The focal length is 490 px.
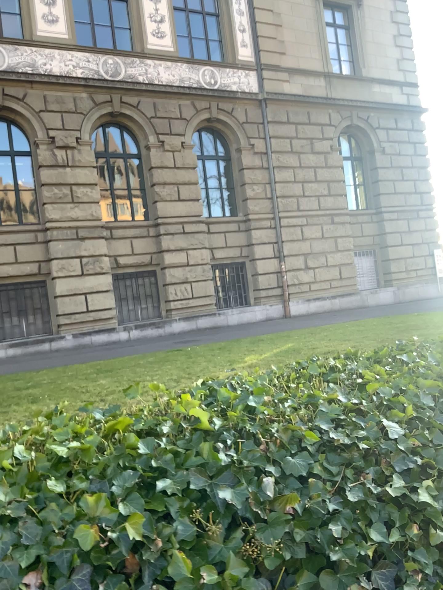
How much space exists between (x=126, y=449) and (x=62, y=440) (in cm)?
17

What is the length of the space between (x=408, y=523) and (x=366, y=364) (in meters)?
0.78

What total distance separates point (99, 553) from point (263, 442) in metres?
0.45

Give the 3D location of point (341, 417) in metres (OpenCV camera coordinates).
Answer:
(0.32, 0.34, 1.30)

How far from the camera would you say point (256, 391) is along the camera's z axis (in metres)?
1.55

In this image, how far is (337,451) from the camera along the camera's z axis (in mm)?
1210

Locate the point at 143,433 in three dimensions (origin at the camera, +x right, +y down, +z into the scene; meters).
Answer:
(-0.21, 0.40, 1.36)

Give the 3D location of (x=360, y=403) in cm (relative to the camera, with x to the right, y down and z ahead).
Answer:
(40, 33, 141)

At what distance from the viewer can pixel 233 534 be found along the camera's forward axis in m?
1.02

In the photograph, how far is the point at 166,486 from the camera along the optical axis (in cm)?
108

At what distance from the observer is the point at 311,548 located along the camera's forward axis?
102 cm

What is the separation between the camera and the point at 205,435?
1.25 meters

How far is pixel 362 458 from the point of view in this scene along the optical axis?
3.93ft

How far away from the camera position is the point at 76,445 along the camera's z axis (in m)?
1.21

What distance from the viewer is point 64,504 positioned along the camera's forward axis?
102cm

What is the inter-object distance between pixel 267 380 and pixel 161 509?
0.73 metres
